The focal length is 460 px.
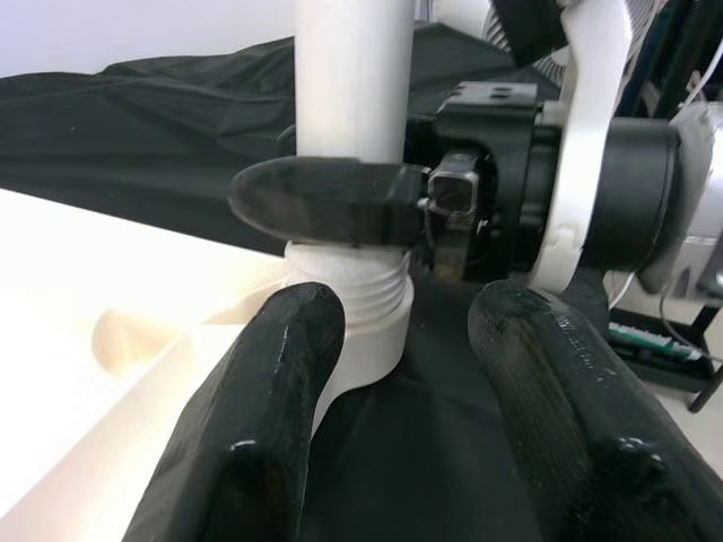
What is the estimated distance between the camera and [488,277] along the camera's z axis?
0.454 ft

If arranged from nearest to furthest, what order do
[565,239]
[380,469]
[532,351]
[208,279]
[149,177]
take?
[532,351], [565,239], [380,469], [208,279], [149,177]

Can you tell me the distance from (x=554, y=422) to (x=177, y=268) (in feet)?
0.633

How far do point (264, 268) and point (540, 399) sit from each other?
6.28 inches

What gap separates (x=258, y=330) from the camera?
0.075m

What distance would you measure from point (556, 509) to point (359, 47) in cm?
11.5

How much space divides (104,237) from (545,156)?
0.208 metres

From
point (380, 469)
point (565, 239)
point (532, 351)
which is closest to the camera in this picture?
point (532, 351)

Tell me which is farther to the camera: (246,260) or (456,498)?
(246,260)

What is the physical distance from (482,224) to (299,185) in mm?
53

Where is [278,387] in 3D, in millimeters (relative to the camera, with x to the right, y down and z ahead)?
(-12, 16, 63)

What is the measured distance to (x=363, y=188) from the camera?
12.7 centimetres

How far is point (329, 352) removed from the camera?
0.095 m

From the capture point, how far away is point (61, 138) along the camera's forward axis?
1.241ft

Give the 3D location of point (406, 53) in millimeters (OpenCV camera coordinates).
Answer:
(11, -62, 131)

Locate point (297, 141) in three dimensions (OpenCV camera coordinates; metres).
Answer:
(-0.023, -0.042, 0.148)

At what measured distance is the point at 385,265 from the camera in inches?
6.01

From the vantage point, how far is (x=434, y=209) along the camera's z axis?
12.2 cm

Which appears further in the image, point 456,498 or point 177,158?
point 177,158

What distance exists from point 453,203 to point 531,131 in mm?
28

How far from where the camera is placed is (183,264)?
0.216 metres

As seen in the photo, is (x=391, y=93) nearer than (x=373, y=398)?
Yes

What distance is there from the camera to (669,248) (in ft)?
0.414
